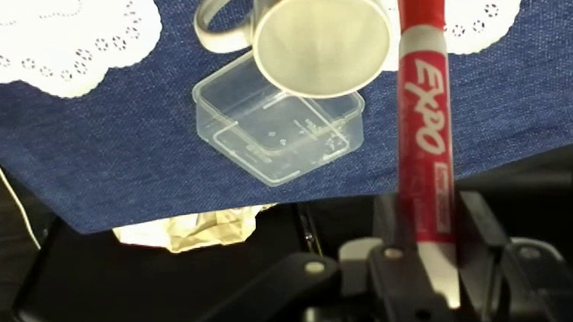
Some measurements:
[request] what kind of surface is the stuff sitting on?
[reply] a dark blue cloth
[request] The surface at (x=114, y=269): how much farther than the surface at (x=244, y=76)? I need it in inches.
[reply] approx. 16.8 inches
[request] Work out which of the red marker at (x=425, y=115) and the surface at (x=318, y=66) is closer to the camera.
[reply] the red marker at (x=425, y=115)
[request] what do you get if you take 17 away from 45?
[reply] it's 28
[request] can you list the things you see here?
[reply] a mug, a clear plastic container, a red expo marker, white doilies, a crumpled wrapper and a black gripper
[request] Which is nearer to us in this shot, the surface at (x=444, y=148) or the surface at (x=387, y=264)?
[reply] the surface at (x=387, y=264)
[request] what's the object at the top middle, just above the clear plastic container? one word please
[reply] mug
